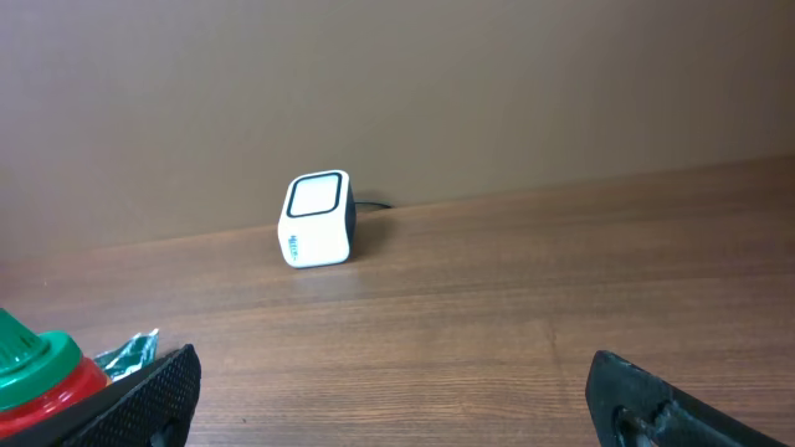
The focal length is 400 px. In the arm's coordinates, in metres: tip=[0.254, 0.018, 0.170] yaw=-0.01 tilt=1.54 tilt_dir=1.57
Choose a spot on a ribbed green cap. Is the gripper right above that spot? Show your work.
Ribbed green cap: pixel (40, 358)
Going straight down, the gripper lands: below the picture
Gap right in the picture ≈ -0.244 m
Gap up in the picture ≈ 0.120 m
Picture right, in the arm's axes = (cos(yaw), sin(yaw)) = (cos(-0.01), sin(-0.01)) = (1.000, -0.010)
Picture up, in the arm's axes = (-sin(yaw), cos(yaw)) = (0.010, 1.000)
Move = gap right · picture right + gap up · picture up = -0.244 · (1.000, -0.010) + 0.120 · (0.010, 1.000) = (-0.243, 0.122) m
New position = tip + move = (0.254, 0.018) + (-0.243, 0.122) = (0.011, 0.140) m
Distance to move = √((-0.243)² + 0.122²) = 0.272 m
Lined up (within 0.02 m)? 0.272 ≥ 0.02, so no
